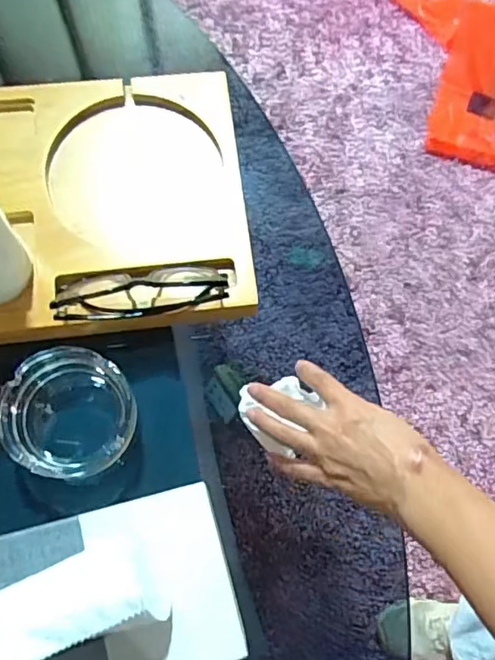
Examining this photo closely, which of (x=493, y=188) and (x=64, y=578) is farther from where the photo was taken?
(x=493, y=188)

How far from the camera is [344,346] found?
978 millimetres

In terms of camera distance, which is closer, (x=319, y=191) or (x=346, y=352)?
(x=346, y=352)

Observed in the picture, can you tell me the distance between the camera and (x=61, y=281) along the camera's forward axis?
0.496m

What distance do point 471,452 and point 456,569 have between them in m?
0.687

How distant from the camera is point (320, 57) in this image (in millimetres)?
1289

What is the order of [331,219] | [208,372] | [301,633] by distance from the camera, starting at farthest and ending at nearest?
[331,219] > [208,372] > [301,633]

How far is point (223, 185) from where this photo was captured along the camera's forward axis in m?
0.547

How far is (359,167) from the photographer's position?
115.0cm

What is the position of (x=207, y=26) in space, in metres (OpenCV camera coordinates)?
(-0.088, -0.671, 1.353)

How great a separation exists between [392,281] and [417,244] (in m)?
0.097

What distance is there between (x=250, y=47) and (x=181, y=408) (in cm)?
103.6

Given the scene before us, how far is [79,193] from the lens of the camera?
0.543 m

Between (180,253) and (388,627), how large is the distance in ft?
2.126

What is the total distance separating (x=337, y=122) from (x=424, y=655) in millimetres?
1016

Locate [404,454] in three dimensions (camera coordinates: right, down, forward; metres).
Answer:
(0.106, 0.085, 0.358)

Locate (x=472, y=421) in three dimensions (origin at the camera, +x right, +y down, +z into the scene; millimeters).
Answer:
(394, 163, 936)

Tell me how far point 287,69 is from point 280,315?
1.927 ft

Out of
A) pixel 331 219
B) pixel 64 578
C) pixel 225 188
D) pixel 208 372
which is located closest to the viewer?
pixel 64 578

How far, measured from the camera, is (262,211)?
3.605ft

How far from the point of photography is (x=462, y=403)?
0.952m

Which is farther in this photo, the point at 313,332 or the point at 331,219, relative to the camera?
the point at 331,219

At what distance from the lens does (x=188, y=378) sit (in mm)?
966
